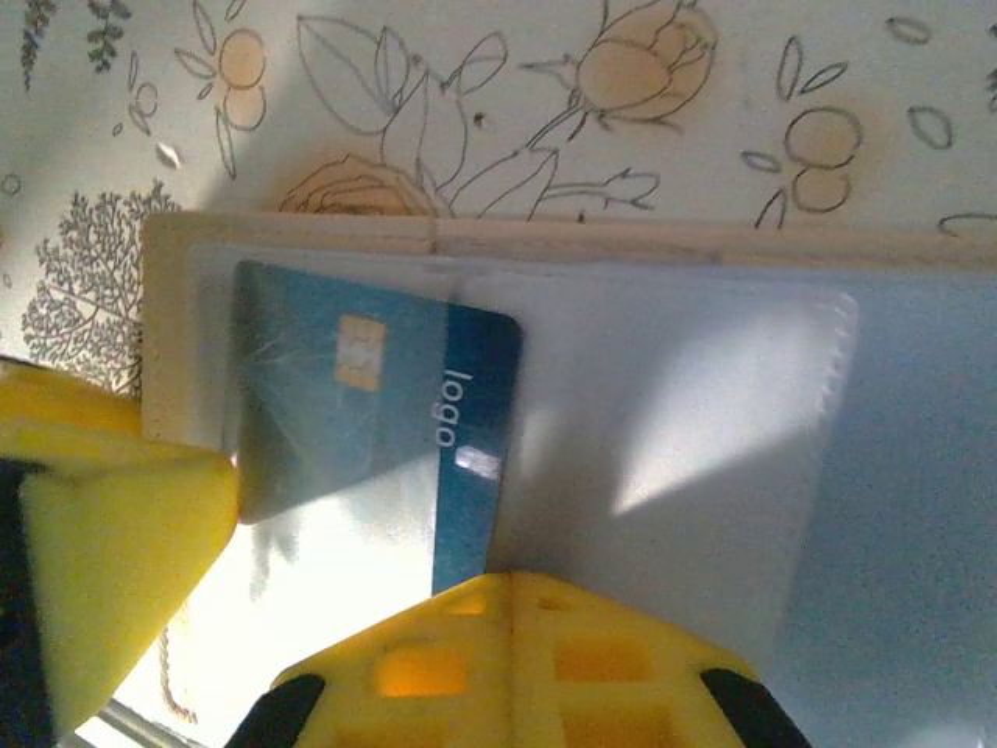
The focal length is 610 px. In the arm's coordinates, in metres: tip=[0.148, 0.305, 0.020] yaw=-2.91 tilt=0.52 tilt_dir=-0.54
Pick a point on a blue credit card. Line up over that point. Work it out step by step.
Blue credit card: at (362, 382)
Going straight down, the gripper lands at: (521, 592)
Error right in the picture ≈ -0.026 m
Error up in the picture ≈ 0.034 m
Picture right, in the arm's axes = (cos(yaw), sin(yaw)) = (cos(-2.91), sin(-2.91)) = (-0.973, -0.230)
Picture up, in the arm's axes = (-sin(yaw), cos(yaw)) = (0.230, -0.973)
Move = error right · picture right + error up · picture up = -0.026 · (-0.973, -0.230) + 0.034 · (0.230, -0.973) = (0.033, -0.027) m
Target = tip + move = (0.148, 0.305) + (0.033, -0.027) = (0.181, 0.278) m
Length of the move = √(0.033² + (-0.027)²) = 0.043 m
Lined up before the move (within 0.02 m)? 0.043 ≥ 0.02, so no
